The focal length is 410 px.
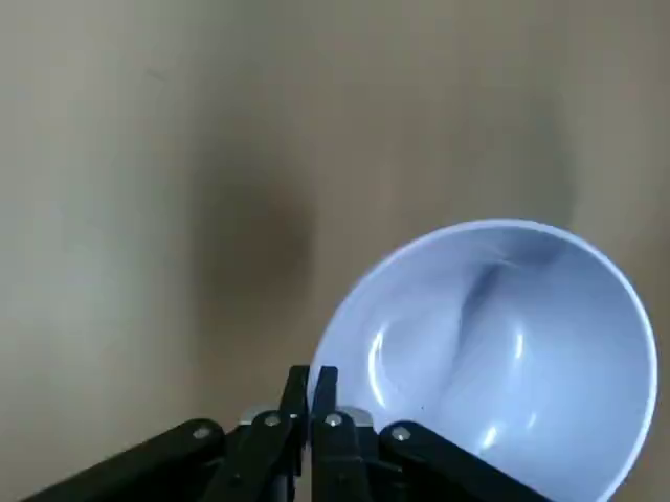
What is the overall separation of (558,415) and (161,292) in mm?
237

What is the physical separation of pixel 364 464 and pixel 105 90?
263 millimetres

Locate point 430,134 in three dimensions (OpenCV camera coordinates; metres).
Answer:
(0.065, -0.085, 0.282)

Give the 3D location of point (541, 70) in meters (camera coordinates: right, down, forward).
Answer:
(0.146, -0.133, 0.287)

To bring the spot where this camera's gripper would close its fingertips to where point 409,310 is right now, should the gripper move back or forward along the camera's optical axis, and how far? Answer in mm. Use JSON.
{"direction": "forward", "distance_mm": 26}

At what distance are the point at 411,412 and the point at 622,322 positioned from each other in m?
0.096

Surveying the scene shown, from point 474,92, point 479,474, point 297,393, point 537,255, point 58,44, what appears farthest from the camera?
point 474,92

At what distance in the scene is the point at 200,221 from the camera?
10.49 inches

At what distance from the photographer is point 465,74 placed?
28.0cm

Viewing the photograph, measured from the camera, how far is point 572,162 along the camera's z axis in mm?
301

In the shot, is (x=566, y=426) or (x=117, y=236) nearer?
(x=566, y=426)

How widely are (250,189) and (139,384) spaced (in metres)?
0.153

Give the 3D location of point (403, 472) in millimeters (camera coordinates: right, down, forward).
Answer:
(16, 52, 97)

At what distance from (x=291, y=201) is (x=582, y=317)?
181 millimetres

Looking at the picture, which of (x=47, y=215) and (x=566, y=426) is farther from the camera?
(x=47, y=215)

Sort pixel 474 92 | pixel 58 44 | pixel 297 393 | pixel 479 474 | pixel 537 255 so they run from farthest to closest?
pixel 474 92 > pixel 58 44 > pixel 537 255 > pixel 297 393 > pixel 479 474

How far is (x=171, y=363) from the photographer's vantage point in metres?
0.276

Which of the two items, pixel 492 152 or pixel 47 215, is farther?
pixel 492 152

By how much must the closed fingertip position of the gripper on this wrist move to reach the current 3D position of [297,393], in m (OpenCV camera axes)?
(-0.004, -0.007, -0.028)

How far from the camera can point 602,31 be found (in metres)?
0.290

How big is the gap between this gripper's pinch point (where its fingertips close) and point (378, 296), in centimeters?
4.5

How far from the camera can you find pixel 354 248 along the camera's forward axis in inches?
11.22

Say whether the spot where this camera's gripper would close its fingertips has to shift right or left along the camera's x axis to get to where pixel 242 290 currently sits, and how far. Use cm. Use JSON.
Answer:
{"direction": "left", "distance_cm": 5.6}

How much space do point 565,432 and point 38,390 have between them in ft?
1.017

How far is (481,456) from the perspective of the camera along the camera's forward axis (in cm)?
18.7

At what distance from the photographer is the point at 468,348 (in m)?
0.190

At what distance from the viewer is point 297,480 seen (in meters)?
0.301
